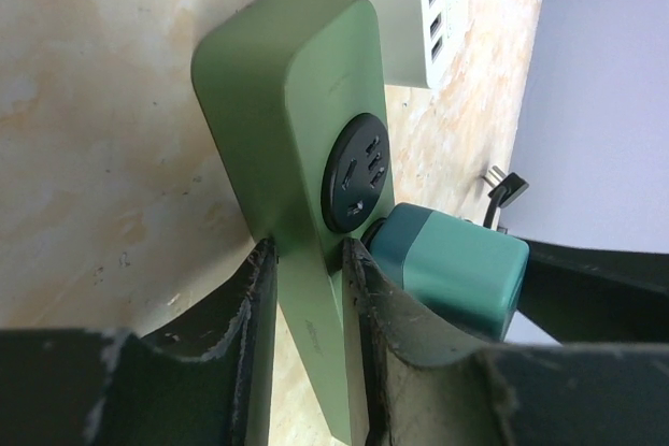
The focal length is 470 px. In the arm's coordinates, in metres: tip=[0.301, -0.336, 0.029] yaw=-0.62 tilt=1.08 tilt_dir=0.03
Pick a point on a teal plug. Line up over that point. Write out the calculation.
Teal plug: pixel (454, 262)
Where the gripper would land: (263, 235)
Offset right in the image ≈ 0.018 m
Offset up in the image ≈ -0.001 m
Image right, in the arm's axes = (cos(yaw), sin(yaw)) = (cos(-0.62), sin(-0.62)) = (0.814, -0.581)
Image up, in the arm's axes = (-sin(yaw), cos(yaw)) = (0.581, 0.814)
Move = offset right × image right + offset up × image up = 0.018 × (0.814, -0.581) + (-0.001) × (0.581, 0.814) = (0.014, -0.011) m
Target = tip + move = (0.301, -0.336) + (0.014, -0.011) = (0.315, -0.347) m
Length of the move = √(0.014² + (-0.011)²) = 0.018 m
Lined up already (within 0.02 m)? 0.018 < 0.02, so yes
